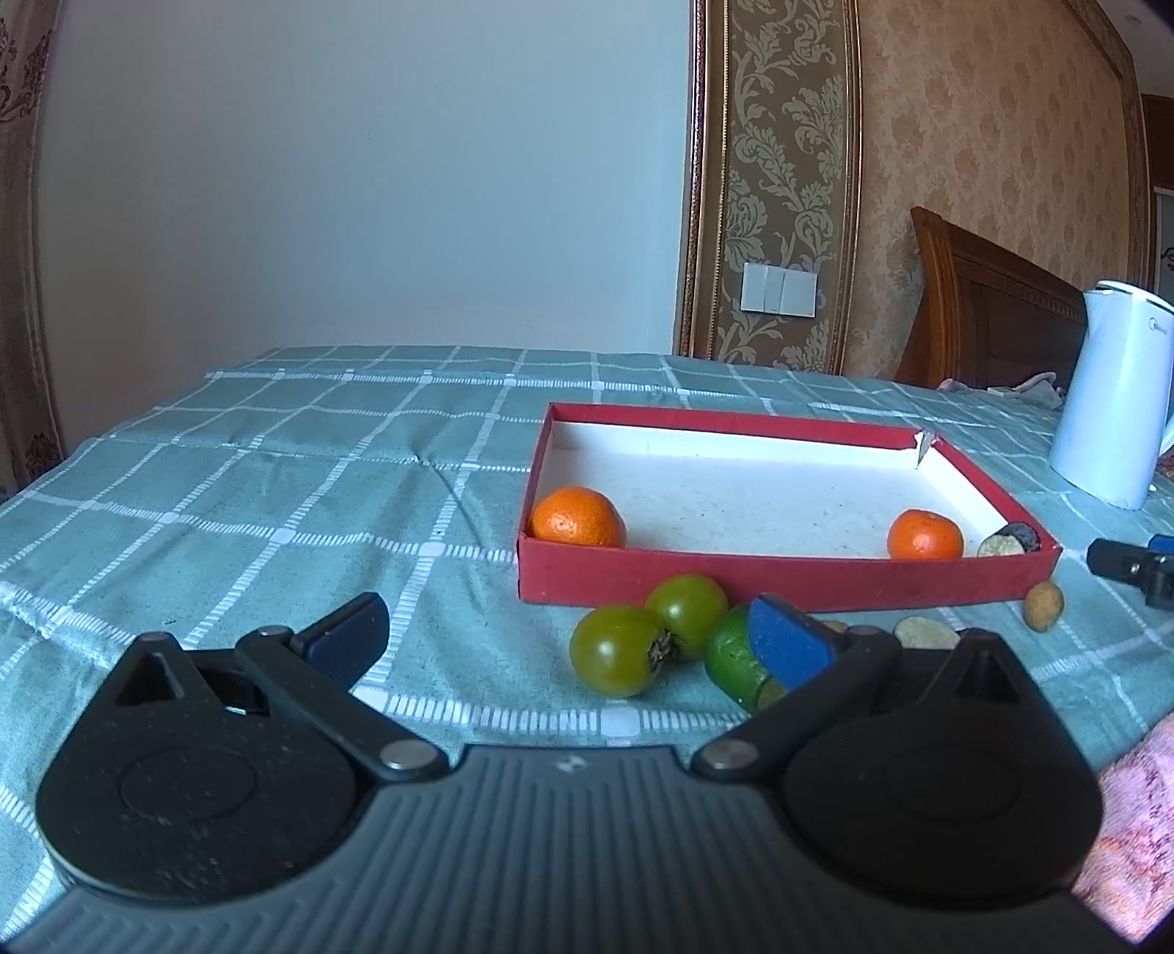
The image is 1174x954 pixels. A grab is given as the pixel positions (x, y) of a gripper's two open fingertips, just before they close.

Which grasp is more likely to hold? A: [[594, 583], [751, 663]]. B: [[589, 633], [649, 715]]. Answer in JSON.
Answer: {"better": "B", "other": "misses"}

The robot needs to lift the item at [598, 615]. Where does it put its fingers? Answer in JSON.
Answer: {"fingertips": [[528, 629], [702, 728]]}

